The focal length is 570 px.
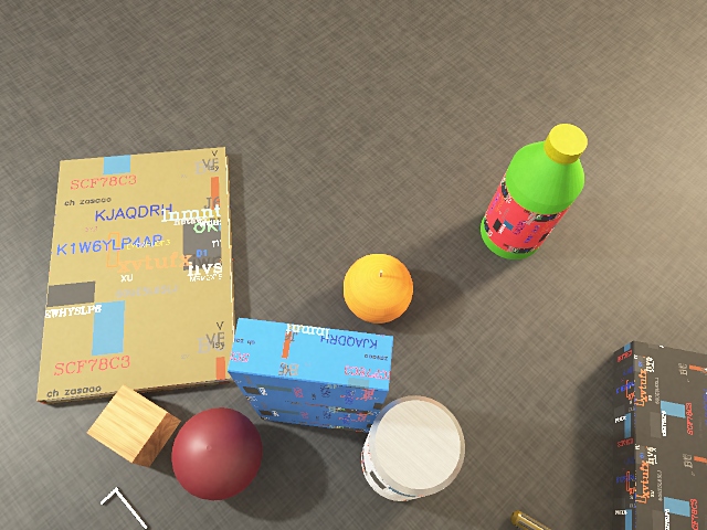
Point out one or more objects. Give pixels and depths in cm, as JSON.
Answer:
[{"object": "bottle", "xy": [535, 193], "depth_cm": 47.8}, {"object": "book", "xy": [139, 276], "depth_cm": 54.2}, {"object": "cube", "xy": [134, 426], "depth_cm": 45.8}, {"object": "ball", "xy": [217, 454], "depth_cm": 42.8}]

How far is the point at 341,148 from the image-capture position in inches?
24.78

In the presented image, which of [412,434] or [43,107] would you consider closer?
[412,434]

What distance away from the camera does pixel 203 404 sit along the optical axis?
0.51m

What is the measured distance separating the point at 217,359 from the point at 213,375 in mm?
15

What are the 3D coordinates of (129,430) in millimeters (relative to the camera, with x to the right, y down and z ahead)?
(-179, 133, 457)

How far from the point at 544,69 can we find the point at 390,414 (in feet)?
1.62

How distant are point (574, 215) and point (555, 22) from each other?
0.914ft

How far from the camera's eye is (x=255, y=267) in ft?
1.86

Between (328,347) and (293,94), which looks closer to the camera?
(328,347)

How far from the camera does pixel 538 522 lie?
47.2 cm

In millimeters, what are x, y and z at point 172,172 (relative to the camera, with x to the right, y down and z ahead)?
(-187, -96, 590)

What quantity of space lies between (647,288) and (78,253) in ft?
1.84

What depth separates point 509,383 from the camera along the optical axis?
528 millimetres

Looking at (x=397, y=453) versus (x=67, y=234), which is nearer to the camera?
(x=397, y=453)

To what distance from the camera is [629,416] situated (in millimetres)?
488

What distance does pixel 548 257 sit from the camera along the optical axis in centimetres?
58.2

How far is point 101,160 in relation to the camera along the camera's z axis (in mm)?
593
